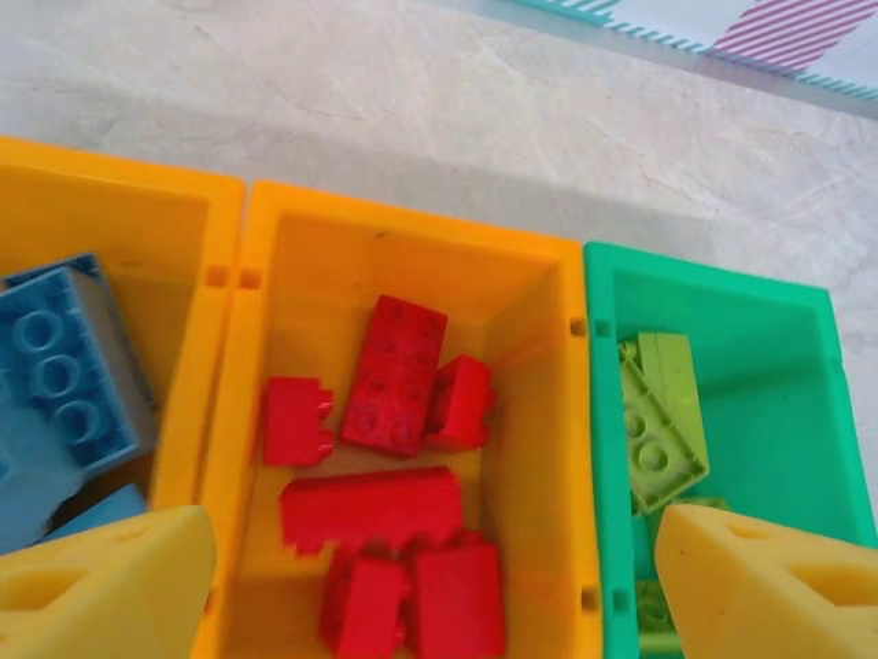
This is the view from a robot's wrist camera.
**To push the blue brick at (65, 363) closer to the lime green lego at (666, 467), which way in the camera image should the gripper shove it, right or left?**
right

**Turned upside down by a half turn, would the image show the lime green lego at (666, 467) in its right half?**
no

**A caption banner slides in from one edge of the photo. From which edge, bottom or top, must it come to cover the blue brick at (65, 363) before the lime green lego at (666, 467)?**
top

